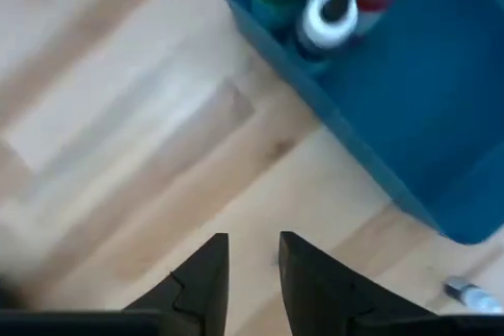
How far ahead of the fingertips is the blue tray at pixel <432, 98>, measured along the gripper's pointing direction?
195 mm

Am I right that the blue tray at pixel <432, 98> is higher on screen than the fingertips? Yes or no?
yes

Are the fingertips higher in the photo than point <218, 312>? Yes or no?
yes

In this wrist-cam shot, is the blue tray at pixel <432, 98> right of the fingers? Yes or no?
yes

